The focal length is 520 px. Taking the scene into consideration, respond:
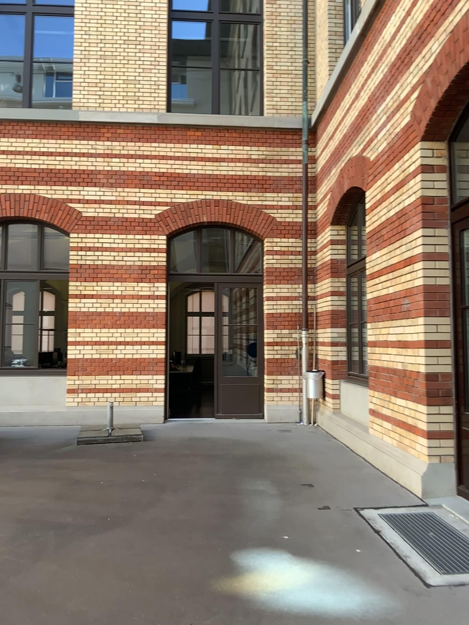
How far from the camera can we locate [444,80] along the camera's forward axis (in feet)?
13.8

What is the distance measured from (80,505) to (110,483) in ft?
2.02

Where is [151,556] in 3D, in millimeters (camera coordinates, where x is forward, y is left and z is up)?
(3324, 536, -1570)

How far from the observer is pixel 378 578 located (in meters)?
2.97

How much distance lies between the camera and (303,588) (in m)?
2.87

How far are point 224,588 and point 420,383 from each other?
2.73 m

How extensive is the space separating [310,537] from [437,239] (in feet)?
8.92

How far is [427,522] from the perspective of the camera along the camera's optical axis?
386 centimetres

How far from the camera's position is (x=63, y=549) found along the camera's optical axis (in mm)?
3441

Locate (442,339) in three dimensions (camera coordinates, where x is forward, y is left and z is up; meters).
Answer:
(4.51, -1.79, -0.25)

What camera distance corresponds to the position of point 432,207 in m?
4.66

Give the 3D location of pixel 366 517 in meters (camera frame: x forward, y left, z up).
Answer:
(3.95, -0.99, -1.57)

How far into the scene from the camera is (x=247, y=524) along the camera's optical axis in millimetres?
3855

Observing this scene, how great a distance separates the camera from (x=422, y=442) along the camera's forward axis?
15.6ft

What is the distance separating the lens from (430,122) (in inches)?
182
